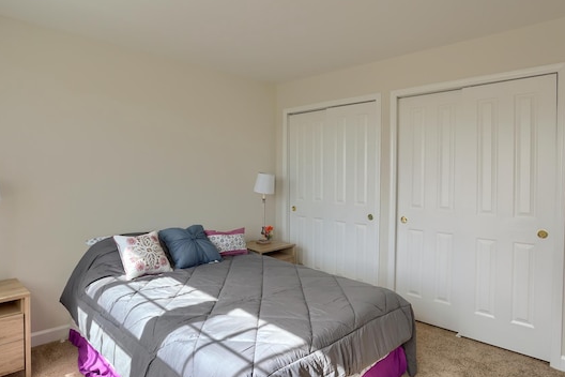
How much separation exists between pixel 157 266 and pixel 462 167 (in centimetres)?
263

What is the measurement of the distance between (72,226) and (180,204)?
0.98 meters

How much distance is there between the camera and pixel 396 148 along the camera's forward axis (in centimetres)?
341

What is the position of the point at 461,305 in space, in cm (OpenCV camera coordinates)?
(154, 101, 308)

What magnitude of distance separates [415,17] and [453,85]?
802mm

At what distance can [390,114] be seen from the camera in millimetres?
3410

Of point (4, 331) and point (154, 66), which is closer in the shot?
point (4, 331)

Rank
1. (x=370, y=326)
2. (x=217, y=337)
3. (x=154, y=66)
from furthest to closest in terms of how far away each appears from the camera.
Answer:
(x=154, y=66), (x=370, y=326), (x=217, y=337)

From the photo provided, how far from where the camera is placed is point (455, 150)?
3095mm

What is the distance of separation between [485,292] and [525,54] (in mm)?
1890

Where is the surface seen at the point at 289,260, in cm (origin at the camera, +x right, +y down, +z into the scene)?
(7, 81, 393)

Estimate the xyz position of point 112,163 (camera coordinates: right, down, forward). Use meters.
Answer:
(-1.49, -0.22, 3.01)

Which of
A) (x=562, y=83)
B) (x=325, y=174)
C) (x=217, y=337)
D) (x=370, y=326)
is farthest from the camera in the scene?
(x=325, y=174)

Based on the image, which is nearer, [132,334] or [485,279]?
[132,334]

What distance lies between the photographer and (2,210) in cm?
246

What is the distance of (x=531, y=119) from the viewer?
2.72 metres

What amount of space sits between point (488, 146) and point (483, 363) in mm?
1662

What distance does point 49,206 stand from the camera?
2667mm

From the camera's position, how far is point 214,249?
3.08 metres

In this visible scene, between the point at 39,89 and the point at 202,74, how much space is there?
1.51m

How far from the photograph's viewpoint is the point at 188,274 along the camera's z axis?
8.60 ft

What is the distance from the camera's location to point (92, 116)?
288cm
